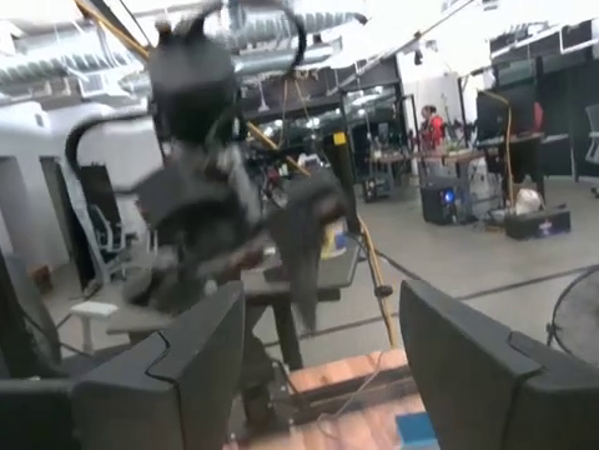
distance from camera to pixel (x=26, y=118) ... 17.3 ft
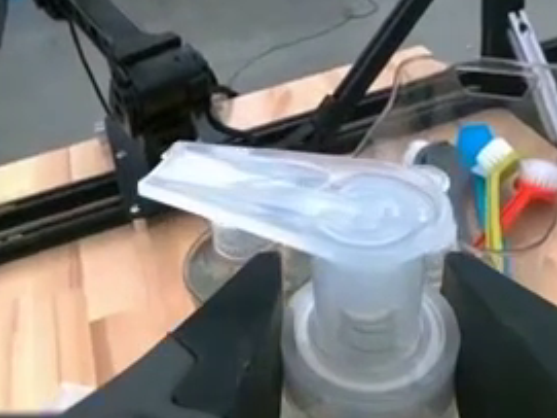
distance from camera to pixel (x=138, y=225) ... 2.2 ft
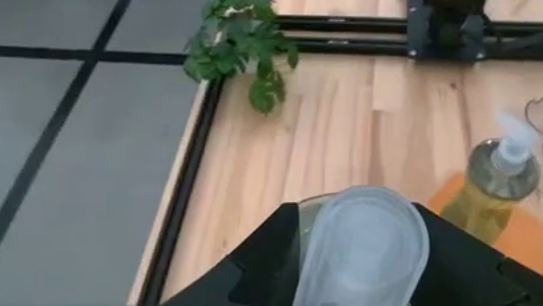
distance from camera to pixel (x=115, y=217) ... 5.3 ft
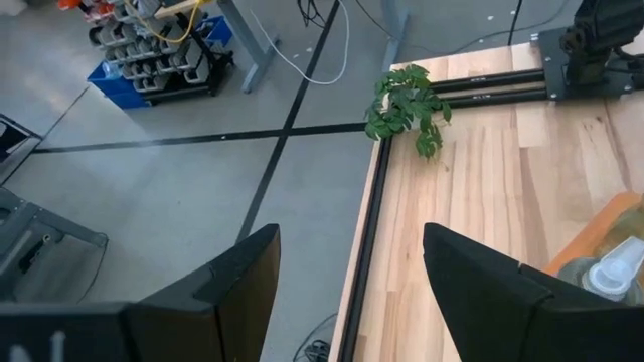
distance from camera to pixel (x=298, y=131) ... 7.2 ft
